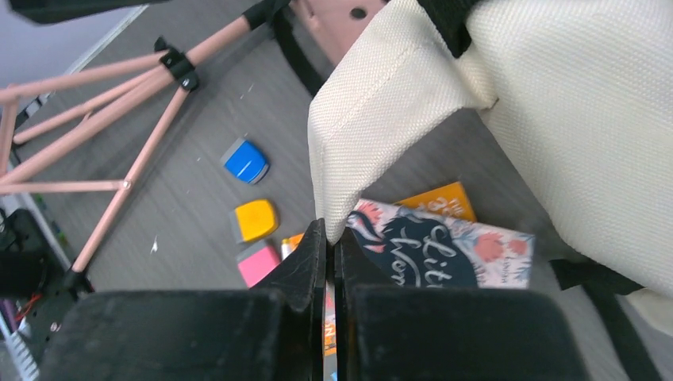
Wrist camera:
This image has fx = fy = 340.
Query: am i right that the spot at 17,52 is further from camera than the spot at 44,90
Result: yes
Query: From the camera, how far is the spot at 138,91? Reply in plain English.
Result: It's about 17.0 inches away.
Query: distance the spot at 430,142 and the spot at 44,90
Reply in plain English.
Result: Around 17.2 inches.
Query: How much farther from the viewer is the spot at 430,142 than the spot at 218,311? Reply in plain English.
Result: The spot at 430,142 sits 14.4 inches further back.
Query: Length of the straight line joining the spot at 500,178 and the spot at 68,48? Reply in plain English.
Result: Straight line: 27.3 inches.
